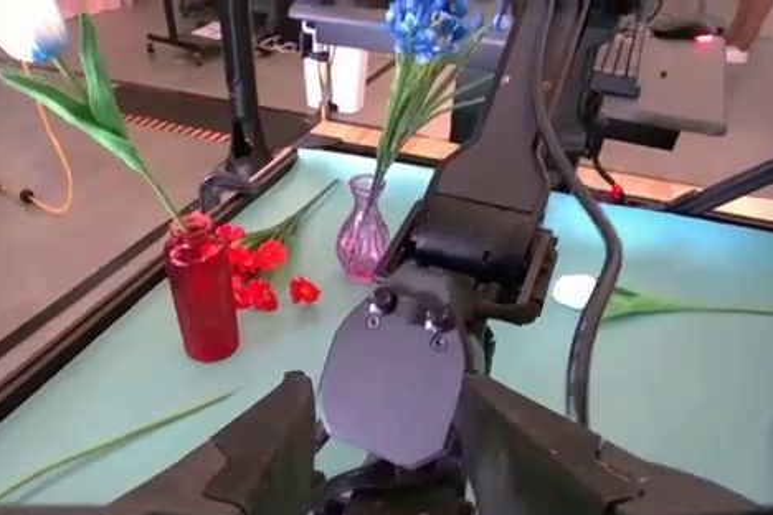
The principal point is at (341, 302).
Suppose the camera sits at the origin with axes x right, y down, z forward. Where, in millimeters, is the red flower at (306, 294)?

(-36, -8, 539)

